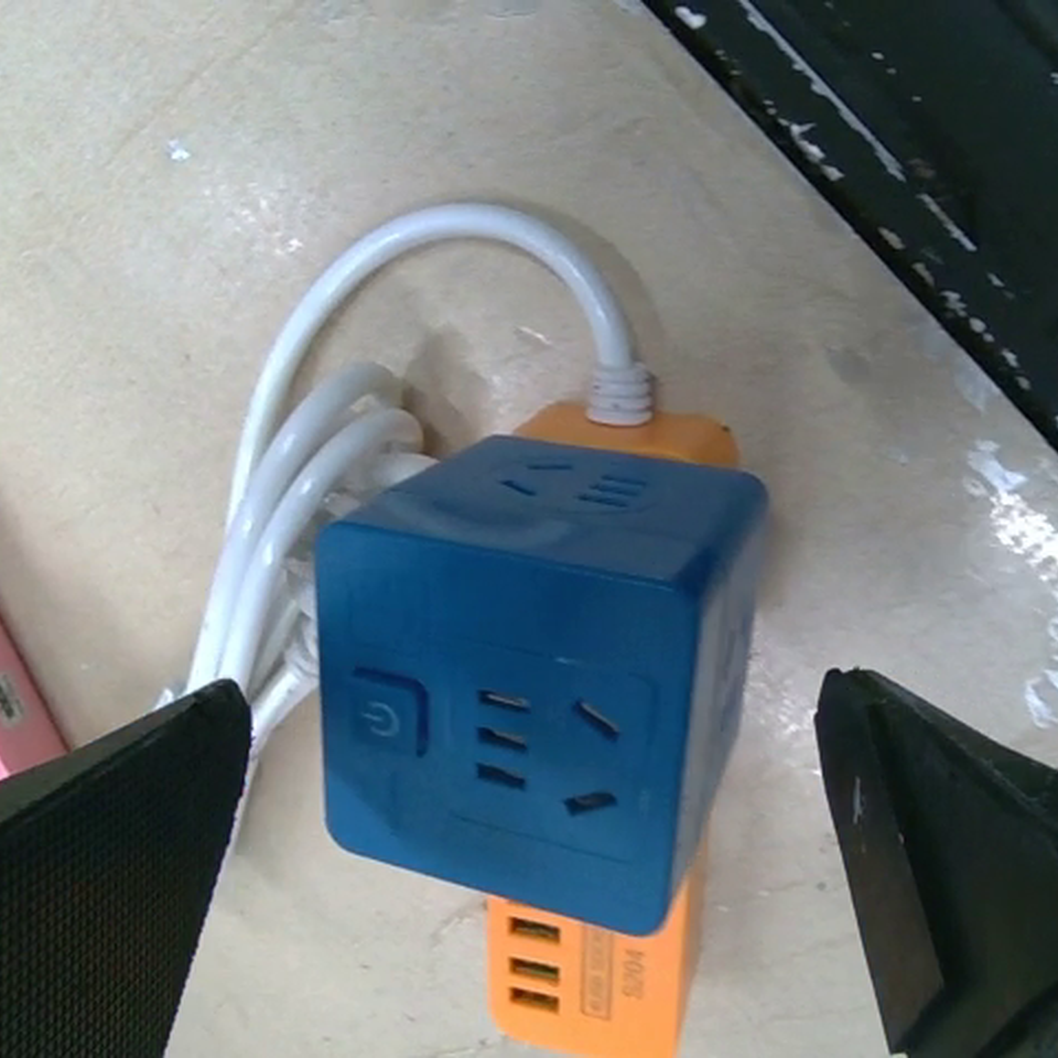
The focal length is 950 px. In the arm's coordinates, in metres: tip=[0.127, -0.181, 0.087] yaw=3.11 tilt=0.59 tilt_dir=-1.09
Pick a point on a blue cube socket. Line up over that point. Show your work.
Blue cube socket: pixel (541, 578)
Going straight down, the gripper lands at: (548, 692)
Gap right in the image ≈ 0.003 m
Gap up in the image ≈ 0.023 m
Image right, in the arm's axes = (cos(yaw), sin(yaw)) = (cos(3.11), sin(3.11)) = (-1.000, 0.032)
Image up, in the arm's axes = (-sin(yaw), cos(yaw)) = (-0.032, -1.000)
Move = gap right × image right + gap up × image up = 0.003 × (-1.000, 0.032) + 0.023 × (-0.032, -1.000) = (-0.004, -0.023) m
Goal = tip + move = (0.127, -0.181) + (-0.004, -0.023) = (0.123, -0.204) m
Length of the move = √((-0.004)² + (-0.023)²) = 0.023 m
Already lined up (within 0.02 m)? 0.023 ≥ 0.02, so no
